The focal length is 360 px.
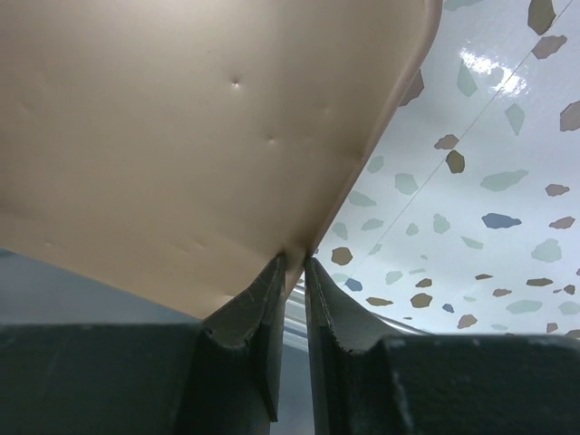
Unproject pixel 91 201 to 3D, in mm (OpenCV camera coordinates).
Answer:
(-83, -9, 143)

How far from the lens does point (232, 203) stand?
0.430 feet

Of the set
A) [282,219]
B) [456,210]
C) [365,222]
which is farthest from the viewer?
[365,222]

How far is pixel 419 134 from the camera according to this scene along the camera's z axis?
0.168m

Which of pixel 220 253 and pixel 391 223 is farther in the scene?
pixel 391 223

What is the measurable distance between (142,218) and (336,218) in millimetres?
114

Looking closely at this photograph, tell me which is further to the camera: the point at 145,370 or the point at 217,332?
the point at 217,332

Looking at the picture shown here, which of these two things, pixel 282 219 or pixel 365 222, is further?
pixel 365 222

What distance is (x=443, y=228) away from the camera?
8.11 inches

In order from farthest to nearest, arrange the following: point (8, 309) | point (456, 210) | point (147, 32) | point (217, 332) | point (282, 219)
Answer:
point (8, 309), point (456, 210), point (282, 219), point (147, 32), point (217, 332)

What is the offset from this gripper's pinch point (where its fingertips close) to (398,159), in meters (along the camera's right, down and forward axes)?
(0.052, -0.050, 0.030)

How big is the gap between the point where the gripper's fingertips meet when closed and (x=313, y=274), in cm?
2.9

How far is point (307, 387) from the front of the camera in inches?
15.74

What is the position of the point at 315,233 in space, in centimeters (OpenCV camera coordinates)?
(0.7, 0.4, 13.6)

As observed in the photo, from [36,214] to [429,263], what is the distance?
213 millimetres

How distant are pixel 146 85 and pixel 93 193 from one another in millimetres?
57

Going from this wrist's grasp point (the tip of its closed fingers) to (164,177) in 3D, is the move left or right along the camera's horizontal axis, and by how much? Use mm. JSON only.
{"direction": "left", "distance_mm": 47}

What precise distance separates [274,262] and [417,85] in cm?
9.7

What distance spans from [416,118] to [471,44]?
0.036 meters

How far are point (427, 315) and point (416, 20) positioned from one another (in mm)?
227

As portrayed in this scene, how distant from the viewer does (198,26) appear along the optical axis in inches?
3.72

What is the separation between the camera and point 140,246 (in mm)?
156

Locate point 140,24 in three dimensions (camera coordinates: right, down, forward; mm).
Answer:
(-43, -54, 96)

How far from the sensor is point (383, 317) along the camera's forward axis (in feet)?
0.929

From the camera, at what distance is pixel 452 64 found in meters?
0.144

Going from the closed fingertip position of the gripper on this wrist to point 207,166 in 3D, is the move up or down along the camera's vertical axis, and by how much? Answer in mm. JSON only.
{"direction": "up", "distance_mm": 37}

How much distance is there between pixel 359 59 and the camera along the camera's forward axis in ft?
0.306
